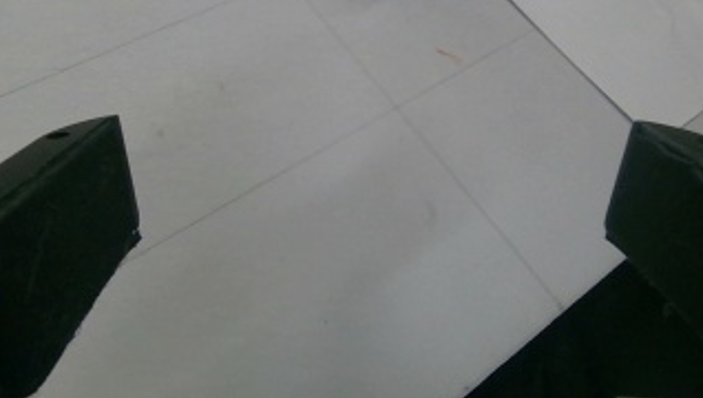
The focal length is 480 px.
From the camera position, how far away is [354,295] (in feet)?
0.588

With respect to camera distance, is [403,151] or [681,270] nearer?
[681,270]

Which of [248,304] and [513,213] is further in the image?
[513,213]

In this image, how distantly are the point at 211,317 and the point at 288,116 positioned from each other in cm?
8.8

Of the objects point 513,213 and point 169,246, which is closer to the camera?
point 169,246

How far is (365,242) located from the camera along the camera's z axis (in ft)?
0.615

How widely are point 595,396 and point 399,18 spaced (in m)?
0.182

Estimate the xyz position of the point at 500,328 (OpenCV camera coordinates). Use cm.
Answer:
(5.5, 4.8, 18.2)

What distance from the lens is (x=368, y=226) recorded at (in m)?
0.190

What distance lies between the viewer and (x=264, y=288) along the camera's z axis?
17.6 centimetres

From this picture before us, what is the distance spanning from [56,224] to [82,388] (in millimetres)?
114

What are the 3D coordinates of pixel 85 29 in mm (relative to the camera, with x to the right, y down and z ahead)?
(-120, -77, 209)

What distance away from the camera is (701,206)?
71 millimetres

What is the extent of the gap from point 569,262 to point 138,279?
166mm

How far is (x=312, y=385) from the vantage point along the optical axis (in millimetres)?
165

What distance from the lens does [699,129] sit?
0.230 m

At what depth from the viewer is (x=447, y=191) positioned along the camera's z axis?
0.658ft

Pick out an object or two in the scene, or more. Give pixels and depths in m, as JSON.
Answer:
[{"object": "paper", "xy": [633, 14], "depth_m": 0.254}]
